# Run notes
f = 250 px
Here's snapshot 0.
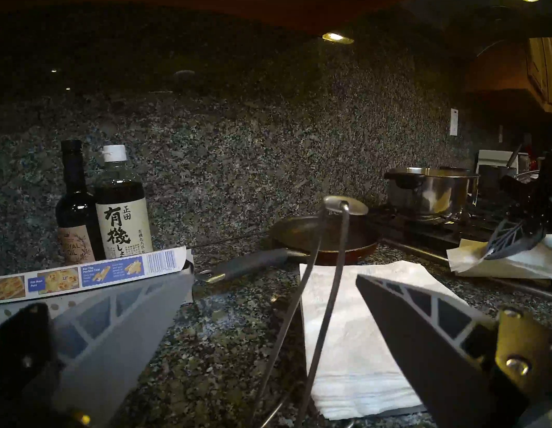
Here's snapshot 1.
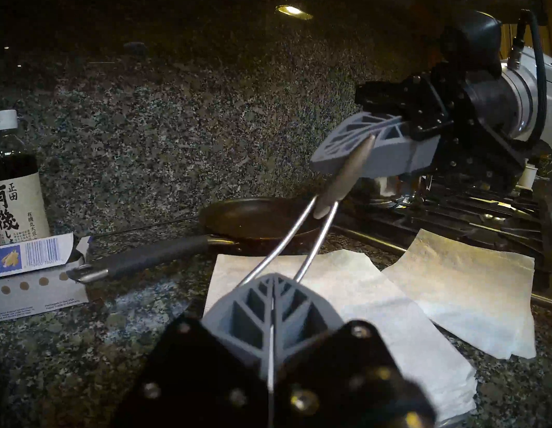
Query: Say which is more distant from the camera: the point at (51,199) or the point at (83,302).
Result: the point at (51,199)
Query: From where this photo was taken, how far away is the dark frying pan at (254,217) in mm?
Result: 467 mm
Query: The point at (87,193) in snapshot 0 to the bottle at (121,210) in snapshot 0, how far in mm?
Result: 77 mm
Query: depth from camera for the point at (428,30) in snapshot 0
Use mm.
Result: 777 mm
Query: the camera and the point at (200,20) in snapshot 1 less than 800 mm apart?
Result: yes
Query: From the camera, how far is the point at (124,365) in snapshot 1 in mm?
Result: 176 mm
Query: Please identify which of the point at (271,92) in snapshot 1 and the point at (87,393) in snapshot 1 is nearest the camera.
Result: the point at (87,393) in snapshot 1
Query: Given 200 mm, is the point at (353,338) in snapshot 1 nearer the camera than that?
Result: yes
